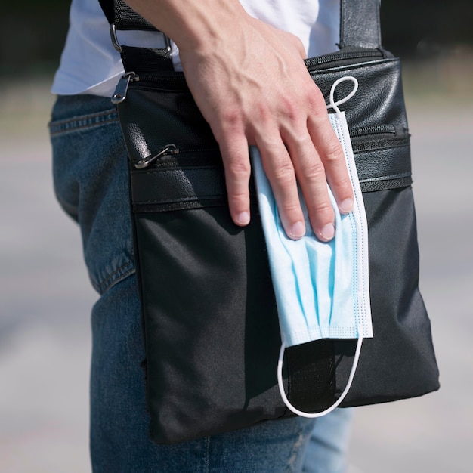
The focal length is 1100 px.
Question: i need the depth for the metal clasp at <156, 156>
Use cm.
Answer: 82.8 cm

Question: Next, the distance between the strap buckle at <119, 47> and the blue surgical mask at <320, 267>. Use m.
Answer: 0.230 m

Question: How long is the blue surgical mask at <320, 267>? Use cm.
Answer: 25.0 cm

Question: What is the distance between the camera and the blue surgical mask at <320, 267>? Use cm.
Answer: 84.3 cm

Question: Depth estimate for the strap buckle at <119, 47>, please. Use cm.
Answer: 85.0 cm

